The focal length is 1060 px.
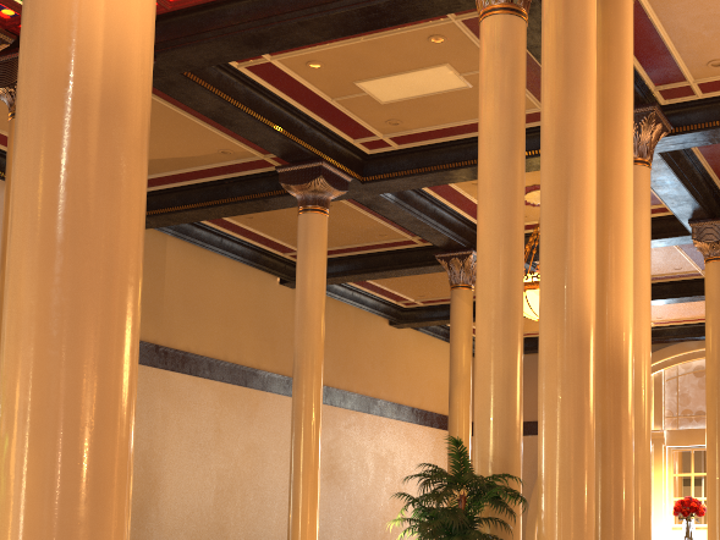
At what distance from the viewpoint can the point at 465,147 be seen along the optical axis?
1288 centimetres

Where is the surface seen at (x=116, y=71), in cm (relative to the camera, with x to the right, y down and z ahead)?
(-65, -52, 313)

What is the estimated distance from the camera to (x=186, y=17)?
10233mm

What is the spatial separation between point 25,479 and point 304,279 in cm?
994

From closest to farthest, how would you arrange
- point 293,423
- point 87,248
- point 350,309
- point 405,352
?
point 87,248 < point 293,423 < point 350,309 < point 405,352

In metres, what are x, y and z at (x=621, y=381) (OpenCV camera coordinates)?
(1.76, 0.74, 7.00)

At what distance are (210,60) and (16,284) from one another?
7.79 m

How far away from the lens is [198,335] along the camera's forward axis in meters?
16.8

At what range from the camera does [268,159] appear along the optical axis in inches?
543

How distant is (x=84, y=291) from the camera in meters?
2.95

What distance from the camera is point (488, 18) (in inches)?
321

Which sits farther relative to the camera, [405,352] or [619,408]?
[405,352]

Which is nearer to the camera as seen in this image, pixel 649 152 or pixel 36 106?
pixel 36 106

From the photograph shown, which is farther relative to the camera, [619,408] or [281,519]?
[281,519]

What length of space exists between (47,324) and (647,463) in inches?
328

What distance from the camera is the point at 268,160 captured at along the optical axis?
45.3 ft

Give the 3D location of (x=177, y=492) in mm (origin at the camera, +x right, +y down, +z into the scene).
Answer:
(-2646, 3308, 15963)

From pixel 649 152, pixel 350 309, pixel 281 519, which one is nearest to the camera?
pixel 649 152

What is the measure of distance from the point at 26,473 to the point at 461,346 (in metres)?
13.5

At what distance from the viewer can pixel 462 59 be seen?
428 inches

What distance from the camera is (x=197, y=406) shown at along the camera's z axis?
16.6m

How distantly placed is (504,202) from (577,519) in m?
2.59

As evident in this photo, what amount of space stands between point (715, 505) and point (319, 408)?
553 cm
